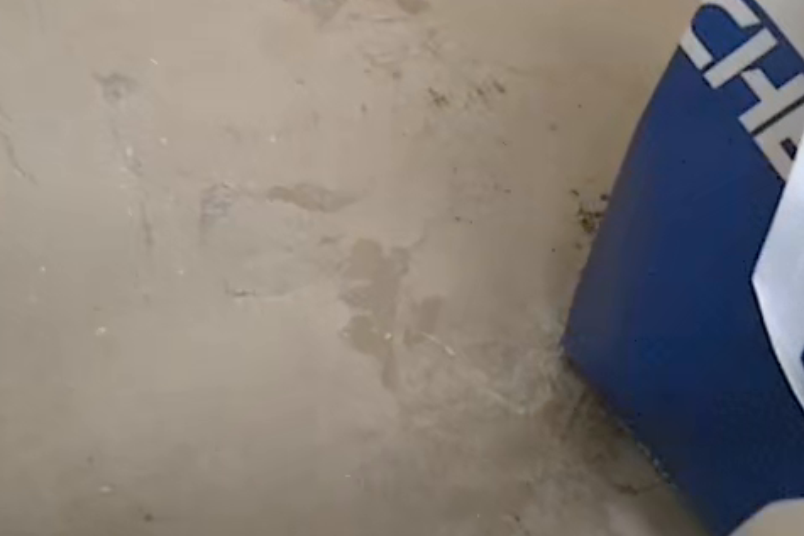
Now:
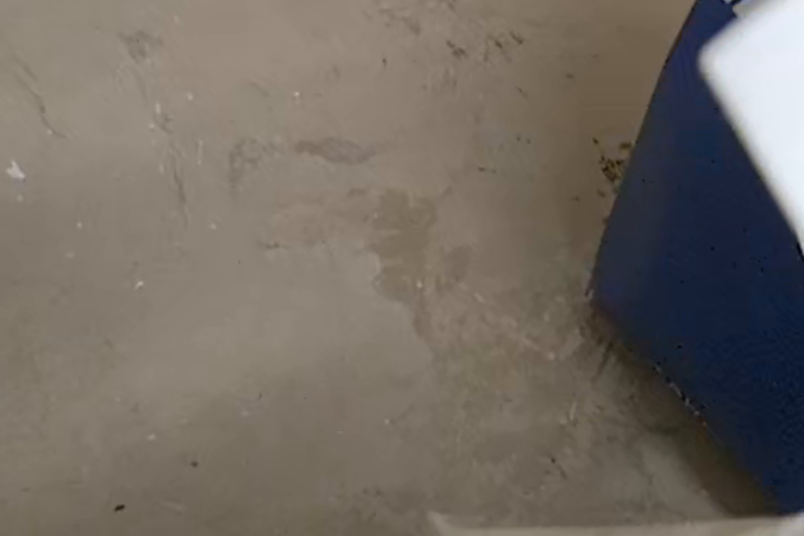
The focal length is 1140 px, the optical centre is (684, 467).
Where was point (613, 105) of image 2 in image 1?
[593, 157]
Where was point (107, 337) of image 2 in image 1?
[65, 384]
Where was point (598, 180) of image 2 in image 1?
[575, 231]
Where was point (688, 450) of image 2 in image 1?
[654, 512]
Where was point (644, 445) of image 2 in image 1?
[611, 505]
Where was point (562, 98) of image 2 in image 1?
[543, 148]
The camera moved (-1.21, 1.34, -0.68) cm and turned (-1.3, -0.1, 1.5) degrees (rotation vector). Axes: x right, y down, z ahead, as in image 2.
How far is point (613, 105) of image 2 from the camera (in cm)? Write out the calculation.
Same point in image 1: (593, 157)
Lens distortion: small, but non-square pixels can throw off triangulation
Estimated depth ≈ 57.8 cm
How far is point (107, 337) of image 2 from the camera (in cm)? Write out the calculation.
Same point in image 1: (65, 384)
Lens distortion: small
With the camera's turn undone = (65, 384) rotated by (1.3, 0.1, -1.5) degrees = (64, 374)
Shift in x = 64 - 107 = -43 px
Pixels from centre = 64 - 684 = -620 px
Depth = (focal length × move right - pixels from centre × move ahead) / shift = (1140 × (-1.21) - (-620) × (-0.68)) / (-43) = (-1379.4 - 421.6) / (-43) = -1801 / (-43) = 41.9 cm
